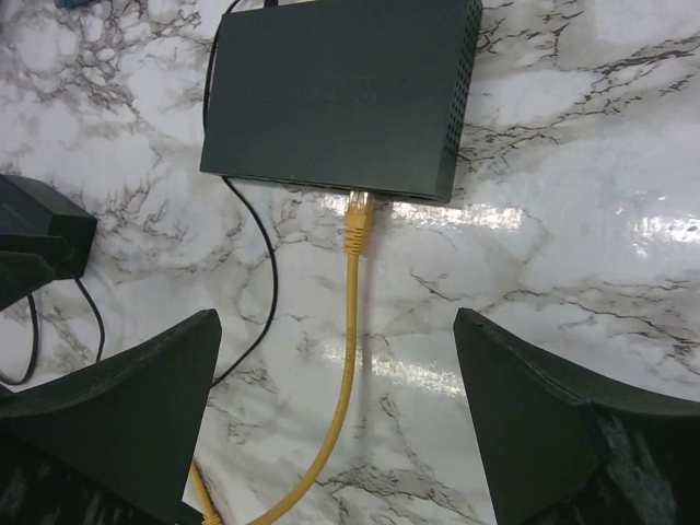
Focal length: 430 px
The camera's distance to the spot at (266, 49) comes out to 24.8 cm.
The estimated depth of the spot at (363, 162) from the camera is 21.6 cm.
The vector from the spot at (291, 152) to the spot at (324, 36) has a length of 6.4 cm.
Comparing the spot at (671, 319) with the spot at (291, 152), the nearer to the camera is the spot at (671, 319).
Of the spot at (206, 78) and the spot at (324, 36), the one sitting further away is the spot at (206, 78).
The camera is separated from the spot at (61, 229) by 34.8 cm.
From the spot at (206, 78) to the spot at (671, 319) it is 31.1 cm.
